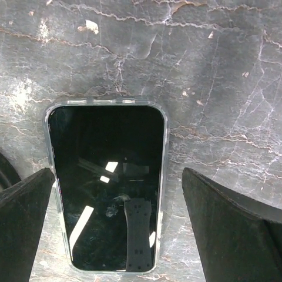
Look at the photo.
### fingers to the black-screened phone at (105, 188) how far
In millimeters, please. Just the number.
19

